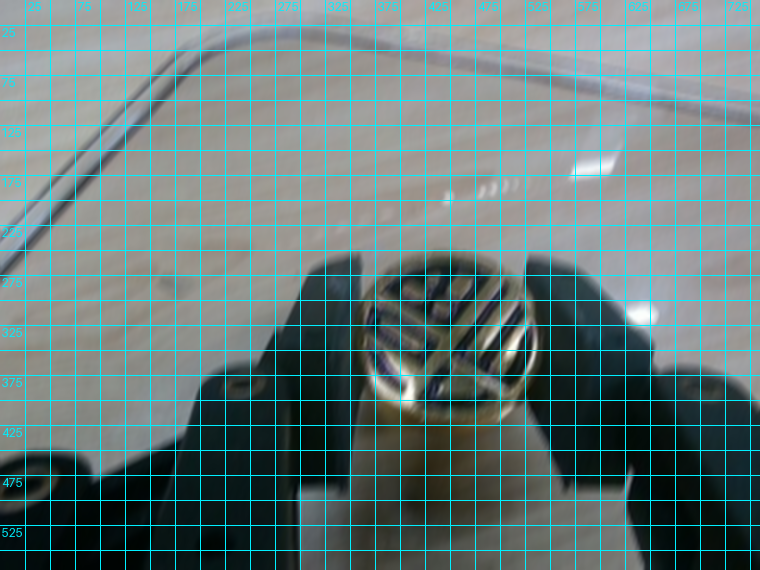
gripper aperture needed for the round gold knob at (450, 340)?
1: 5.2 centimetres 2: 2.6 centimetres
2
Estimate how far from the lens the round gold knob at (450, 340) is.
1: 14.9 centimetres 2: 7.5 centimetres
2
